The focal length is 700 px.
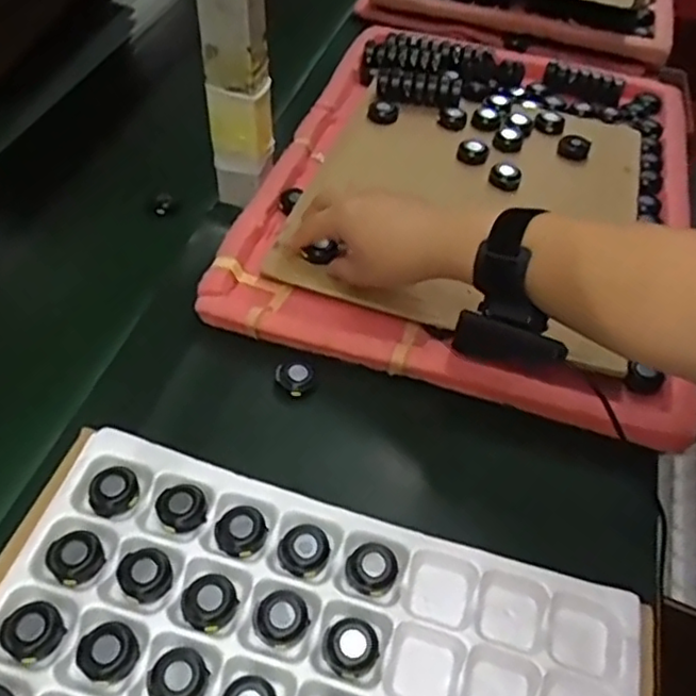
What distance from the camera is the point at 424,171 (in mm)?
696

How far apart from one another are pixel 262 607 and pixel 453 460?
0.175 metres

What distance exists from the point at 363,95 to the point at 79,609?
0.592 m

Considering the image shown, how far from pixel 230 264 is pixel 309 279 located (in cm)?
6.5

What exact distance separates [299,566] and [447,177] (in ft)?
1.351

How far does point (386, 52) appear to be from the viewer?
2.624ft

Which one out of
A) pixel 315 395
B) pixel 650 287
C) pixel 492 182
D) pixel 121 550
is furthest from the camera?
pixel 492 182

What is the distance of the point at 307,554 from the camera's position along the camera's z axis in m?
0.422

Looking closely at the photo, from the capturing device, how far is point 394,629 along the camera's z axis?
15.86 inches

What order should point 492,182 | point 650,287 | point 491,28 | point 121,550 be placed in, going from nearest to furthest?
point 650,287 < point 121,550 < point 492,182 < point 491,28

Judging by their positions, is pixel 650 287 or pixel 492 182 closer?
pixel 650 287

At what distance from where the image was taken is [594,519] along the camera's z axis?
1.611 ft

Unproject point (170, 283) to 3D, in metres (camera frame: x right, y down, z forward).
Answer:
(-0.147, -0.054, 0.578)

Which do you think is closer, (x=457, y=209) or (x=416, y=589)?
(x=416, y=589)

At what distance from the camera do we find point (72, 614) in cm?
39.5

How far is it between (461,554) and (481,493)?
77 millimetres

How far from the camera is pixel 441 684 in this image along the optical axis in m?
0.393

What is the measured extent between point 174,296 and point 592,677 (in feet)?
1.297

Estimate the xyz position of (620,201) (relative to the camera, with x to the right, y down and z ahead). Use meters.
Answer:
(0.255, -0.137, 0.646)

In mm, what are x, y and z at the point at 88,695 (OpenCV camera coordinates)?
(-134, 179, 368)

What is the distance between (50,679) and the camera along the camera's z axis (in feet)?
1.203

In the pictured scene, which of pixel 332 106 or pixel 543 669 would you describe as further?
pixel 332 106

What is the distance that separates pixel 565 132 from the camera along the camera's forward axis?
0.722 meters
